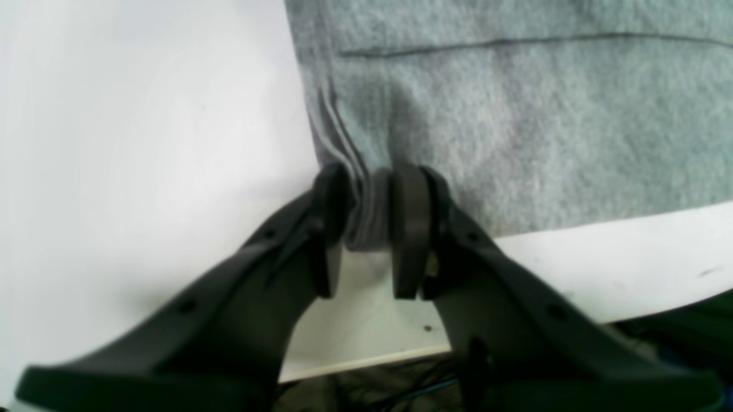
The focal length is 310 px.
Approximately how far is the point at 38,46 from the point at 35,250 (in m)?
0.09

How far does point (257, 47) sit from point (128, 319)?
12.6 cm

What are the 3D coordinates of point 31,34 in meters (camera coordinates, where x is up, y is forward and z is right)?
(0.074, 0.126, -0.143)

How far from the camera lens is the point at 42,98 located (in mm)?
127

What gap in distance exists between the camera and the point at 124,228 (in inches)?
5.09

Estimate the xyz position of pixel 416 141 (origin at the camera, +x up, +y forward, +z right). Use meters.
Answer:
(0.027, 0.123, 0.017)

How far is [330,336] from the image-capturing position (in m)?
0.14

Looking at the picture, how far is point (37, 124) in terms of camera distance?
0.419 ft

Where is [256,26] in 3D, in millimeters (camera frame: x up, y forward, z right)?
(76, 129, -48)

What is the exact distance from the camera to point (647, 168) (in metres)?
0.14

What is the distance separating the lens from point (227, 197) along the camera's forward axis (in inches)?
5.10

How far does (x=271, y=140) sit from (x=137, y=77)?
6.1 cm

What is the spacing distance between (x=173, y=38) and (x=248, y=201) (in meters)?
0.07

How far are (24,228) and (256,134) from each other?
106mm

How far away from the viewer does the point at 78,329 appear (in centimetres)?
12.9

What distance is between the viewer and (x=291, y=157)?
0.13m

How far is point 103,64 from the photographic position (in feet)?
0.42

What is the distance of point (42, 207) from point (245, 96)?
0.321 ft
